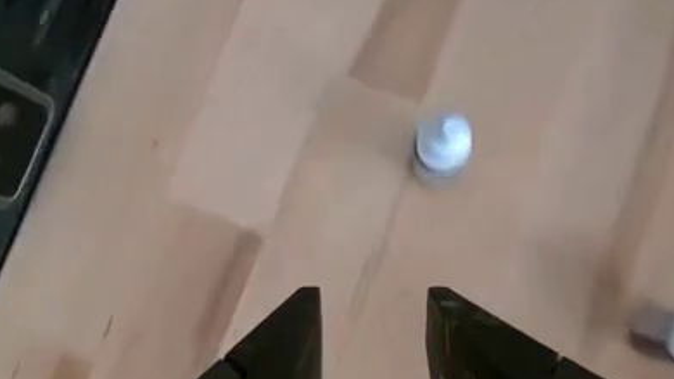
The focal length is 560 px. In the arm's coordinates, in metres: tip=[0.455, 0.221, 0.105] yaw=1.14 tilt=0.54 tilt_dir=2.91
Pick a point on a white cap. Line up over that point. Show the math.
White cap: at (445, 139)
Going straight down, the gripper lands at: (385, 309)
Gap right in the image ≈ 0.019 m
Gap up in the image ≈ 0.052 m
Image right, in the arm's axes = (cos(yaw), sin(yaw)) = (cos(1.14), sin(1.14)) = (0.418, 0.909)
Image up, in the arm's axes = (-sin(yaw), cos(yaw)) = (-0.909, 0.418)
Move = gap right × image right + gap up × image up = 0.019 × (0.418, 0.909) + 0.052 × (-0.909, 0.418) = (-0.039, 0.039) m
Target = tip + move = (0.455, 0.221) + (-0.039, 0.039) = (0.416, 0.260) m
Distance to move = √((-0.039)² + 0.039²) = 0.055 m
Lined up before the move (within 0.02 m)? 0.055 ≥ 0.02, so no
